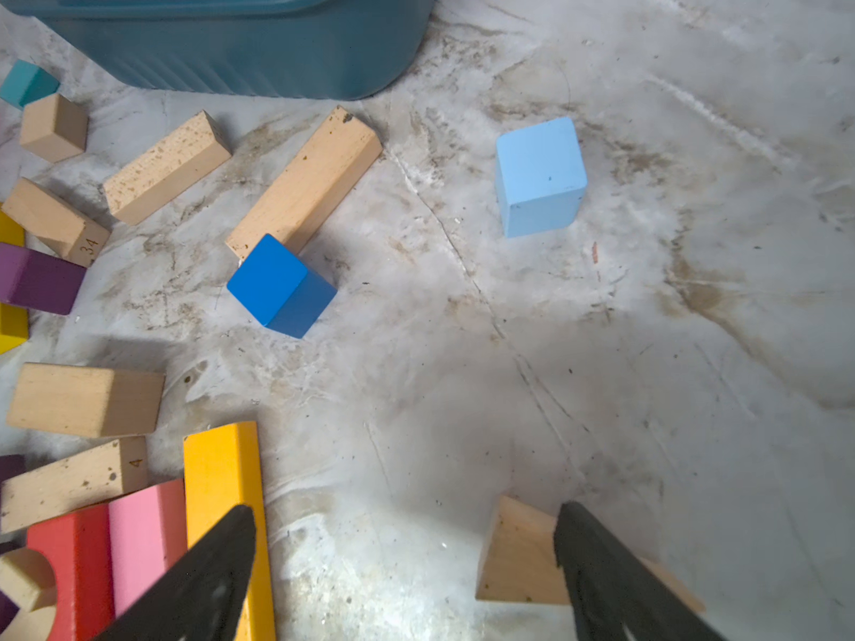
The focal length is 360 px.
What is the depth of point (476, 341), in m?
0.159
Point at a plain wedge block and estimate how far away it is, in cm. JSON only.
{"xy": [518, 555], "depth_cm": 11.3}
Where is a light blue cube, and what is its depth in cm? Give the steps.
Position in the image: (541, 178)
Edges: (497, 185), (584, 168)
Span in pixels = √((584 - 497)² + (185 - 168)²) = 89 px
Physical span ≈ 3.2 cm
Distance = focal length × physical span / span in pixels = 360 × 3.2 / 89 = 12.9 cm
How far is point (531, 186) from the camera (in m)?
0.136
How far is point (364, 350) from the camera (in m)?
0.170
